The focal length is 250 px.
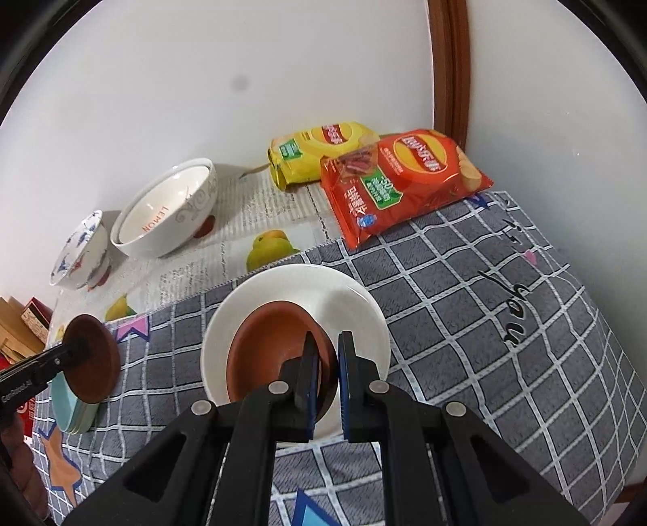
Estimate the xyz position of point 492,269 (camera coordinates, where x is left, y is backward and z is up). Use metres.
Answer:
(-0.163, -0.209, 0.007)

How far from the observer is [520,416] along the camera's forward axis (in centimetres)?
12.8

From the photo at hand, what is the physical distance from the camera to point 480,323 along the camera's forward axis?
178 millimetres

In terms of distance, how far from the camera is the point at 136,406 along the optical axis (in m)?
0.176

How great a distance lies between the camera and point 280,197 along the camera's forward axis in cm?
33.8

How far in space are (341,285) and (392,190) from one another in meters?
0.124

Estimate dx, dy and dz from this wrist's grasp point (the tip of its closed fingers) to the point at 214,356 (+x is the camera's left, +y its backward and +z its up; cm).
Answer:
(7.9, -2.2, -1.9)

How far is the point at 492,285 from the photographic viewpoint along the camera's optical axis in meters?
0.196

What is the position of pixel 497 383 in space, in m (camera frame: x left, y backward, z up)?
(-0.132, -0.148, -0.084)

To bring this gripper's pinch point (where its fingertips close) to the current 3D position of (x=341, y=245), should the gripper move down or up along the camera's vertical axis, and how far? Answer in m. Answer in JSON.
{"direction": "up", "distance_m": 0.069}

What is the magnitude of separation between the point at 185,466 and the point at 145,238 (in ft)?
0.962

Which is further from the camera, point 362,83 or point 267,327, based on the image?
point 362,83

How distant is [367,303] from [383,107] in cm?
42.0

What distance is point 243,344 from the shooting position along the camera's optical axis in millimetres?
121

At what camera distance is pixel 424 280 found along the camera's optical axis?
0.219m

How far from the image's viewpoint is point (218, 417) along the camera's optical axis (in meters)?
0.061

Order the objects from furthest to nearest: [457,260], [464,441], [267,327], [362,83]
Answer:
[362,83], [457,260], [267,327], [464,441]

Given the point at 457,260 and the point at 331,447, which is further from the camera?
the point at 457,260

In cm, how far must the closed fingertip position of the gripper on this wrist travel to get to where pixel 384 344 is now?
3.2

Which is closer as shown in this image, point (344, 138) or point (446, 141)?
point (446, 141)

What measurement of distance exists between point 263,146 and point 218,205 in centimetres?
13.7

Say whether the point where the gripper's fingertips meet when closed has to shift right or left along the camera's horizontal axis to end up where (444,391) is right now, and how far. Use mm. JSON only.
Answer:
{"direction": "right", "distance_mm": 84}

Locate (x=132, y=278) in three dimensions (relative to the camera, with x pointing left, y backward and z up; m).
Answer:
(0.305, -0.301, -0.003)

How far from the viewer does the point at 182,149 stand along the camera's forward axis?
343mm

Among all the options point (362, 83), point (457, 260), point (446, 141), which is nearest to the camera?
point (457, 260)

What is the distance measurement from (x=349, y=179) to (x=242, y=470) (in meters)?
0.249

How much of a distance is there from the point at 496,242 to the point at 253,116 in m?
0.406
